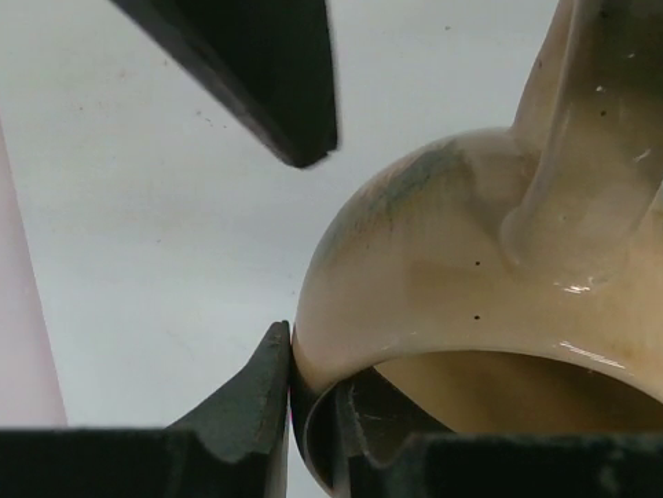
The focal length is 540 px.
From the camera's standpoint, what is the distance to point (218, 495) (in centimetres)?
4.8

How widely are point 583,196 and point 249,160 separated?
0.33m

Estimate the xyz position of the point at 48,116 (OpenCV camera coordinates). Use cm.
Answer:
(-26.1, -12.2, 49.2)

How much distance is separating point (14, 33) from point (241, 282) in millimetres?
321

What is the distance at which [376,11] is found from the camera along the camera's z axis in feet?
1.03

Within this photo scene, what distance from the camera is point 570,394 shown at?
0.14 meters

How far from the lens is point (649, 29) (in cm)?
7.4

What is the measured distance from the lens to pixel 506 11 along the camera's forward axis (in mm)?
280

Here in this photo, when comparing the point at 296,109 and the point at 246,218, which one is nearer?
the point at 296,109

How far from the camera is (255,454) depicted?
0.06 m

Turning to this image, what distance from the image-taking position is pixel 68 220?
1.688 feet

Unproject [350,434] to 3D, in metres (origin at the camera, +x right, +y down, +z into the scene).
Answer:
(0.003, 0.027, 0.077)

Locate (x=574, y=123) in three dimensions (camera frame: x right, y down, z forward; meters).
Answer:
(0.033, -0.017, 0.075)

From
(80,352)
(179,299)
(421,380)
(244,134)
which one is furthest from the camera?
(80,352)

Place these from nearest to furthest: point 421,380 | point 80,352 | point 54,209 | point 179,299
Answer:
point 421,380
point 179,299
point 54,209
point 80,352

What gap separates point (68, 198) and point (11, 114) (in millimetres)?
104

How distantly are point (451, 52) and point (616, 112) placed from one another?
24.3cm

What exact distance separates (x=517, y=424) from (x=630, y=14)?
0.11 m

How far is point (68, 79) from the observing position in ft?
1.53

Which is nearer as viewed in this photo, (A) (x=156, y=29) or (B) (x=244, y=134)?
(A) (x=156, y=29)

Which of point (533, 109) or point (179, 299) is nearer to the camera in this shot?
point (533, 109)

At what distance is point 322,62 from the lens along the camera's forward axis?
86mm
